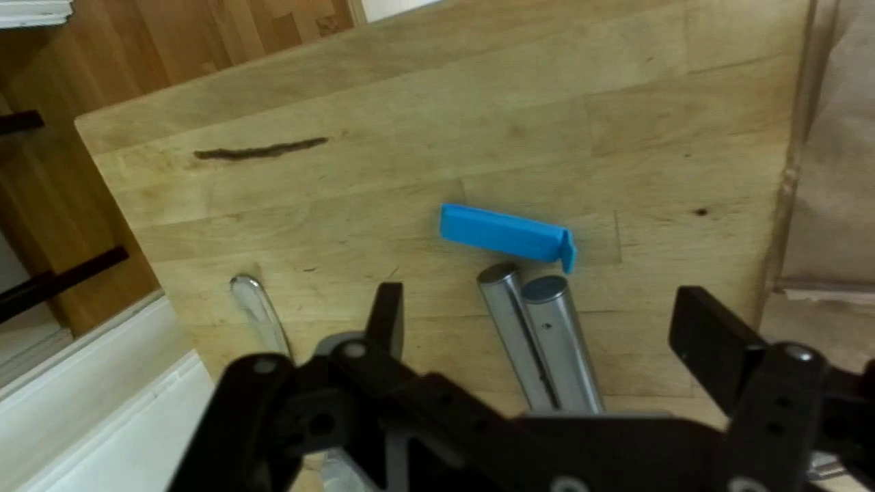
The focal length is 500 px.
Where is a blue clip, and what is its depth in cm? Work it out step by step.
Location: (517, 236)
Opposite edges: (441, 214), (576, 254)
Span in the image = √((576 − 441)² + (254 − 214)²) = 141 px
Actual span ≈ 5.9 cm
Distance from the camera = focal length × actual span / span in the image = 500 × 5.9 / 141 = 20.9 cm
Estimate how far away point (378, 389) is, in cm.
9.7
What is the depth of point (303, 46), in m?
0.216
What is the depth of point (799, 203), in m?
0.174
